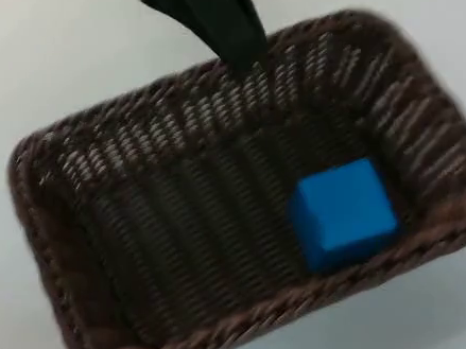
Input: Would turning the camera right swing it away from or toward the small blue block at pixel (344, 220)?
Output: toward
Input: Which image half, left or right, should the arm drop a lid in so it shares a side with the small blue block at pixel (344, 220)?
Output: right
